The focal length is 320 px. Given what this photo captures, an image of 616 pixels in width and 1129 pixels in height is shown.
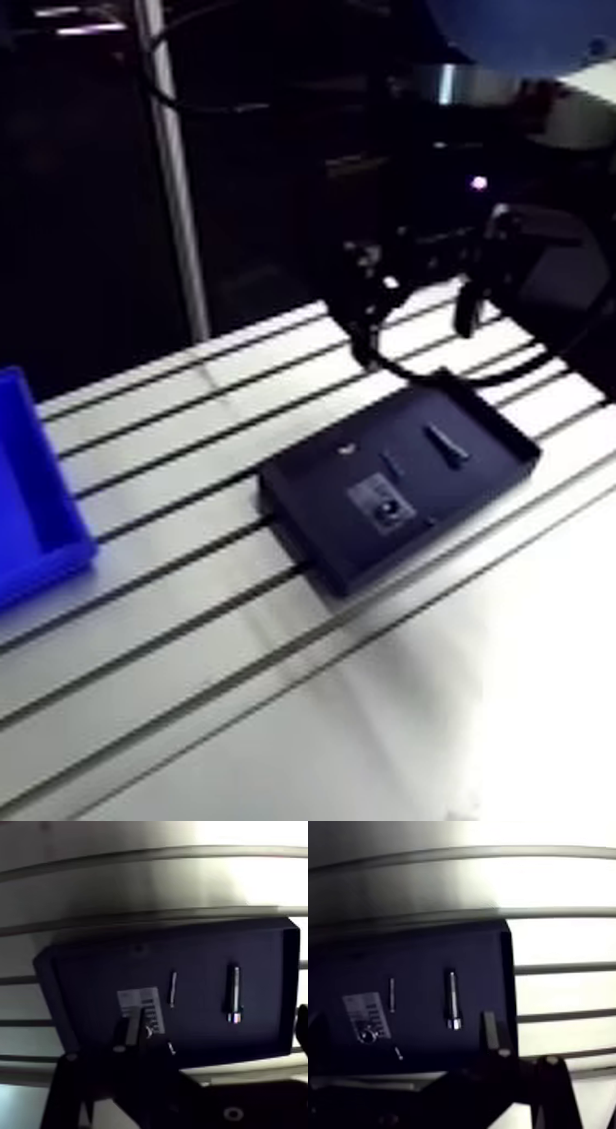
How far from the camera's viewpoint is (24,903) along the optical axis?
0.820ft

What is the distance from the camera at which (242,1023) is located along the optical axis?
28.2 cm

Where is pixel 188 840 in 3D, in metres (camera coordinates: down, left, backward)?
(-0.101, -0.025, -0.220)

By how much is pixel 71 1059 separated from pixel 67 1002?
173 millimetres

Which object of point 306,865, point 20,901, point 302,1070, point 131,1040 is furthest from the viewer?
point 302,1070

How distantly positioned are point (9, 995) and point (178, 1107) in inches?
10.14

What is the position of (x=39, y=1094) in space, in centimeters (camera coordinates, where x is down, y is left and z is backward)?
(14.0, 13.6, -33.6)

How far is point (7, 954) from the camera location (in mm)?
273

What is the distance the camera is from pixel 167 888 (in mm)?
239

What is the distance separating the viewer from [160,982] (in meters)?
0.269

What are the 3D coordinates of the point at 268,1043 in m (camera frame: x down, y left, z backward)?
(0.067, -0.111, -0.287)

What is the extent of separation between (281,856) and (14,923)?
0.233m

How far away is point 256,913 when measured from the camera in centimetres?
24.6

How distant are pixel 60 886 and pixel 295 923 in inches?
7.80

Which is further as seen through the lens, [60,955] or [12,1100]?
[12,1100]

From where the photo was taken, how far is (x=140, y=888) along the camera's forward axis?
9.47 inches

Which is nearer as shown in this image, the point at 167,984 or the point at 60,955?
the point at 60,955

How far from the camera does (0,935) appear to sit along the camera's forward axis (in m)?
0.268

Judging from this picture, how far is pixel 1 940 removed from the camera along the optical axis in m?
0.267

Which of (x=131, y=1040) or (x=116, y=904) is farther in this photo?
(x=116, y=904)

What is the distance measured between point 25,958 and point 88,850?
11.6 cm

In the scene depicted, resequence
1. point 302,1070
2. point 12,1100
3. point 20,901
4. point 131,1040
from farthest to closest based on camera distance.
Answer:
point 12,1100
point 302,1070
point 20,901
point 131,1040

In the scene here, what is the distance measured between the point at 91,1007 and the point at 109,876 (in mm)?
119
